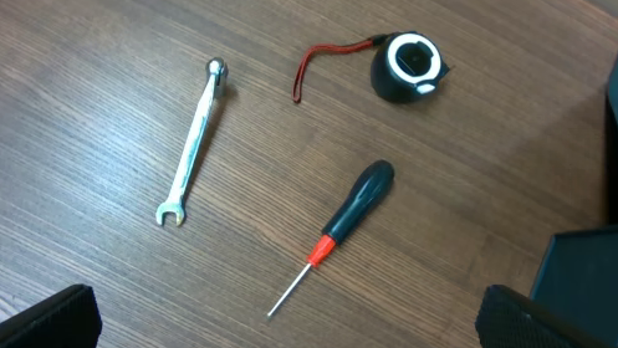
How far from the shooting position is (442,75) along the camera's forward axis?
0.328m

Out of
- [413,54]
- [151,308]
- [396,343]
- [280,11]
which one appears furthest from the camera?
[280,11]

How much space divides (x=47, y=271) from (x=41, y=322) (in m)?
0.237

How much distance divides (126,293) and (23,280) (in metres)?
0.069

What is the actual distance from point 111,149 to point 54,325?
245mm

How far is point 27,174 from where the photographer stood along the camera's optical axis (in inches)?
11.04

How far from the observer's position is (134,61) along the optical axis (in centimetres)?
31.6

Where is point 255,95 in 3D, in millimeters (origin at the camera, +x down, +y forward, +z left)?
(-65, 329, 44)

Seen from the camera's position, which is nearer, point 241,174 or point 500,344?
point 500,344

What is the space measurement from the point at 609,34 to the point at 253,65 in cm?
36.5

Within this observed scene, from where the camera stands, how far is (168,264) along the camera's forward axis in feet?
0.934

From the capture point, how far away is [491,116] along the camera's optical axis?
365mm

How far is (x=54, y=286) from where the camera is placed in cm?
26.7

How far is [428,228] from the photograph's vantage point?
328 mm

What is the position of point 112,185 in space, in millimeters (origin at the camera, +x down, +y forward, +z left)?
(9, 290, 144)

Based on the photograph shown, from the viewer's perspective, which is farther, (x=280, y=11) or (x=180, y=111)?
(x=280, y=11)

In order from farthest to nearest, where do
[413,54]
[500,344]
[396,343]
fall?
1. [413,54]
2. [396,343]
3. [500,344]

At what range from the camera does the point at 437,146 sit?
34.8 centimetres

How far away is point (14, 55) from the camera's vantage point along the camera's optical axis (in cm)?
29.9

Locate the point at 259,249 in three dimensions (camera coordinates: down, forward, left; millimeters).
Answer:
(55, 299, 37)

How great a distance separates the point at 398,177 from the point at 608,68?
0.838 ft

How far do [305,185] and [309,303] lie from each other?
8.8cm
